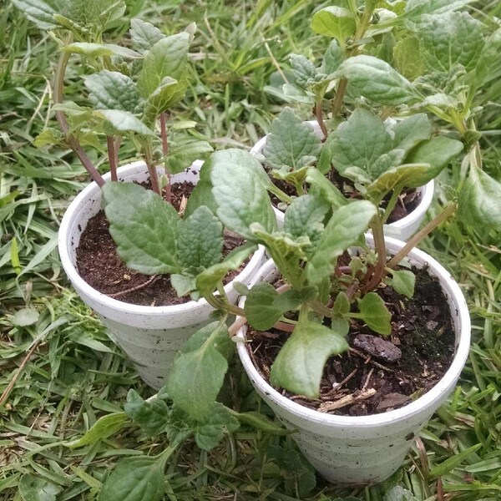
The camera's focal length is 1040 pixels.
**Question:** What is the true 3D distance from the green leaf @ <199, 371> to the pot rim @ <390, 414>? Use a full sentence.
**Answer:** Measured in 3D, the distance from the green leaf @ <199, 371> to the pot rim @ <390, 414> is 7.3 cm.

**Question:** What's the distance to the green leaf @ <199, 371> from the camera position? Use a full sentence.
**Answer:** The green leaf @ <199, 371> appears at a camera distance of 38.7 cm.

**Question:** What is the distance between the camera and the small stone in soil @ <377, 347>? Use a full sentence.
**Answer:** By my estimate, the small stone in soil @ <377, 347> is 42.4 cm from the camera.

**Question:** Is pixel <219, 171> or the plant stem @ <65, 123> the nearer one? Use a full sentence.
**Answer:** Measured from the camera, the closer of pixel <219, 171> and the plant stem @ <65, 123> is pixel <219, 171>.

